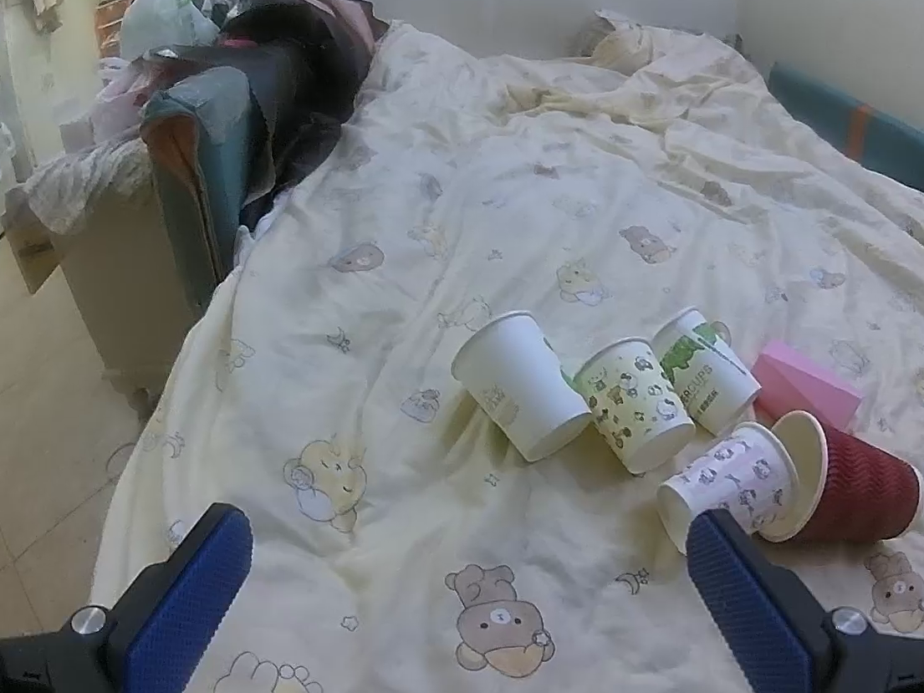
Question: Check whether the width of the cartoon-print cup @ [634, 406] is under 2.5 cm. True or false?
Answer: false

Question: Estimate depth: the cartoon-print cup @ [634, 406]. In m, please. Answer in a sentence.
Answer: Along the camera's viewing axis, the cartoon-print cup @ [634, 406] is 0.314 m out.

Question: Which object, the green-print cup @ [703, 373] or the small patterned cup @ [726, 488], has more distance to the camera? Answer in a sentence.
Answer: Of the pair the green-print cup @ [703, 373] and the small patterned cup @ [726, 488], the one farther out is the green-print cup.

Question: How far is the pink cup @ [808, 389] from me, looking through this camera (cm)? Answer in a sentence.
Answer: From the lens, the pink cup @ [808, 389] is about 34.3 cm away.

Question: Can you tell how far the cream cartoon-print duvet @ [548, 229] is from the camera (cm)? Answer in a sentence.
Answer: From the viewpoint of this photo, the cream cartoon-print duvet @ [548, 229] is 57.6 cm away.

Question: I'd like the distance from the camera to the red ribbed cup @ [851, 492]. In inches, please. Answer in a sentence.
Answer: The red ribbed cup @ [851, 492] sits 9.8 in from the camera.

